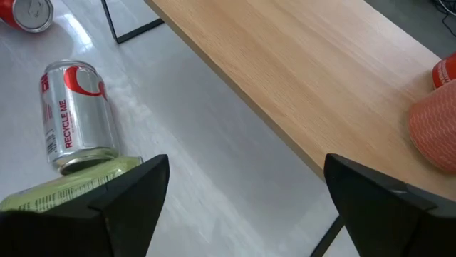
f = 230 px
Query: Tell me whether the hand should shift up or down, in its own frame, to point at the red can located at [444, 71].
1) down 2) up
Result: 2
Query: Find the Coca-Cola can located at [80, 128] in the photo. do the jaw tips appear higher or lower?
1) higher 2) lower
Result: 2
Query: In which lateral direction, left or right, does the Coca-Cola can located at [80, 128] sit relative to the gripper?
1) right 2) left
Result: 2
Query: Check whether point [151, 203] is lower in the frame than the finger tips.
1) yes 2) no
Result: 1
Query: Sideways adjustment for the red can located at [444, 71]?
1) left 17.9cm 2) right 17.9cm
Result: 2
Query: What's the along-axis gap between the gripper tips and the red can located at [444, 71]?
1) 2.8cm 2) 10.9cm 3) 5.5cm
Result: 2
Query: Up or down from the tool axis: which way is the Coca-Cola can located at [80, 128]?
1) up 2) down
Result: 2
